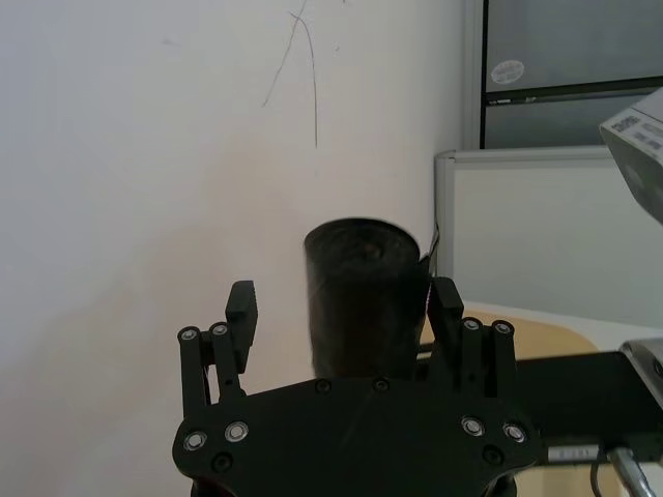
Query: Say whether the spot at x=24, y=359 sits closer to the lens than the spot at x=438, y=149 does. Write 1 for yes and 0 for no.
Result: 1
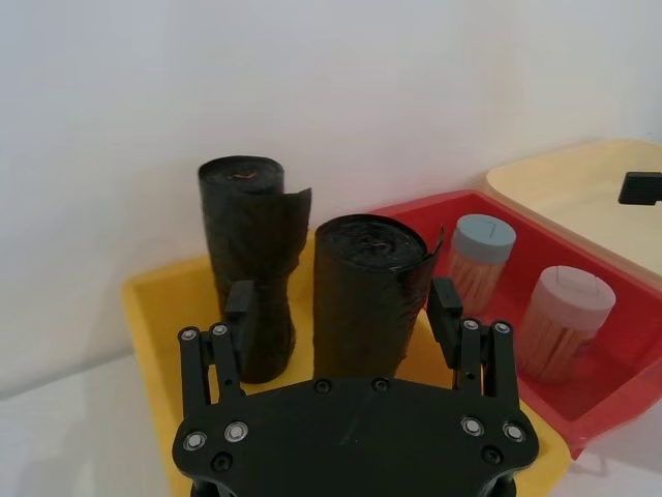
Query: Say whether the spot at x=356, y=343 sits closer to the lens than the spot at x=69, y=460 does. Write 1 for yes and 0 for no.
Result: 1
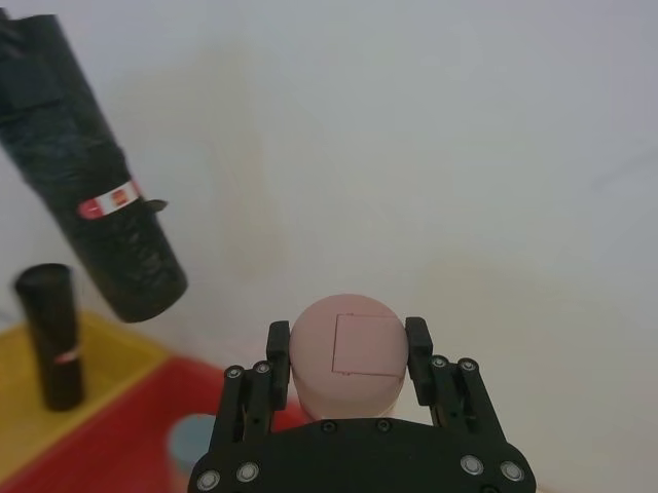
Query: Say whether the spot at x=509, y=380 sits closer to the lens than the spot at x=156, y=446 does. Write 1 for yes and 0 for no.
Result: 1
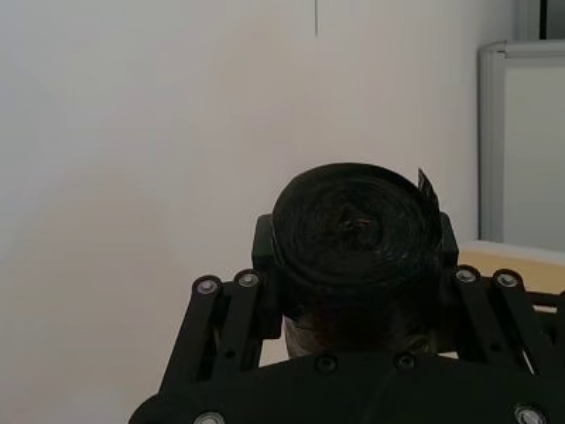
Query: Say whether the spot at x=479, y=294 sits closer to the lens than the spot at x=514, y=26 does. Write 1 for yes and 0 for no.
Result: 1
